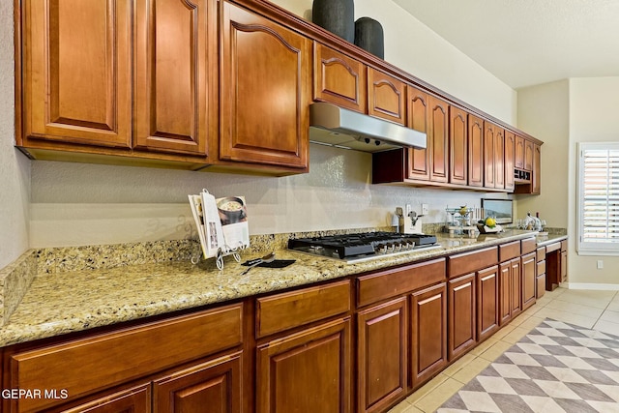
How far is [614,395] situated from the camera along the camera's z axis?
6.16 feet

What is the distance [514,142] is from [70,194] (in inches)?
180

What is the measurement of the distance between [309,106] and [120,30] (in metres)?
0.92

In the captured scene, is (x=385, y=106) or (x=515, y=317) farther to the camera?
(x=515, y=317)

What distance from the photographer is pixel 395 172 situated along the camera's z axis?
7.93 feet

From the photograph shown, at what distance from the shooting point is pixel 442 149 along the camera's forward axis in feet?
8.91

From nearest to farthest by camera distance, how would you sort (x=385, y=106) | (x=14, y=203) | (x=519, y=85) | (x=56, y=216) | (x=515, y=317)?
(x=14, y=203) < (x=56, y=216) < (x=385, y=106) < (x=515, y=317) < (x=519, y=85)

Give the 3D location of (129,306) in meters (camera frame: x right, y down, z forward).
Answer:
(-0.52, 0.28, 0.87)

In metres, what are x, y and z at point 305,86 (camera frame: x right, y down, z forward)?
(-0.02, -0.67, 1.70)

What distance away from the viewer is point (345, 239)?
2.00 meters

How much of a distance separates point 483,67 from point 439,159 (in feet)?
7.60

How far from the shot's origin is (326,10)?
200 cm

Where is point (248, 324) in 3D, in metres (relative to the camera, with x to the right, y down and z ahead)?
(-0.23, 0.44, 1.13)

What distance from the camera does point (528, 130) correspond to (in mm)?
4809

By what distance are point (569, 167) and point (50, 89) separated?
574 centimetres

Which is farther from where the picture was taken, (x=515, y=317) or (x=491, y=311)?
(x=515, y=317)

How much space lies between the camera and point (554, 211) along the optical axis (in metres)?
4.50

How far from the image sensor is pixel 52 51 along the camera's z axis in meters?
1.02

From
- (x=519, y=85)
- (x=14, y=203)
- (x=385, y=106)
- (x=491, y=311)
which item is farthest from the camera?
(x=519, y=85)

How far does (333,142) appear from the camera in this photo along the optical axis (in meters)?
2.20

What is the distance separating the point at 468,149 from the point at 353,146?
1457mm

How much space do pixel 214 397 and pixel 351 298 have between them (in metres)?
0.73

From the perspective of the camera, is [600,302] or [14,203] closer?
[14,203]
